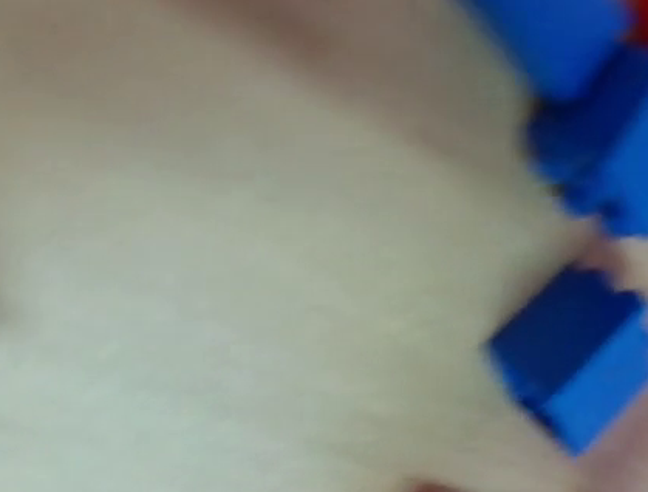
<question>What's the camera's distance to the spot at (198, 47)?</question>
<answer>123mm</answer>
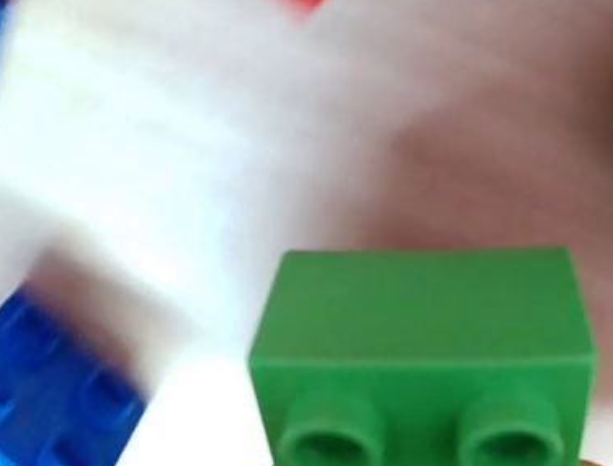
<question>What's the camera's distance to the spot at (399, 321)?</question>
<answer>65mm</answer>
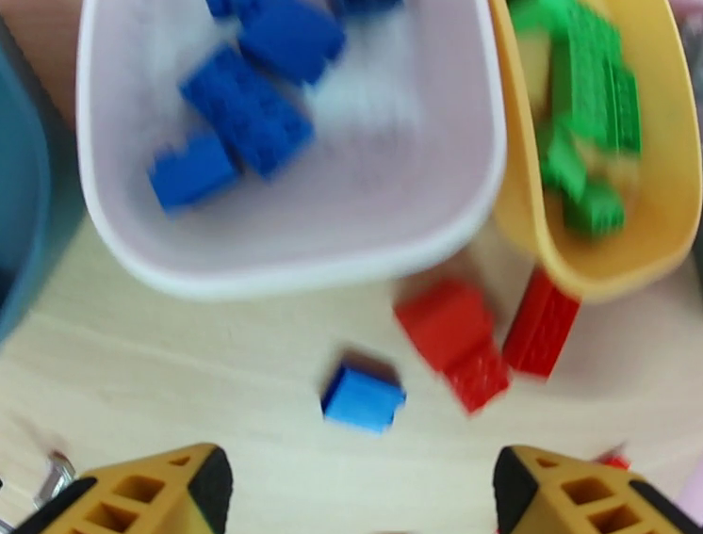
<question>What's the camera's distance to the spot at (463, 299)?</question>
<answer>192mm</answer>
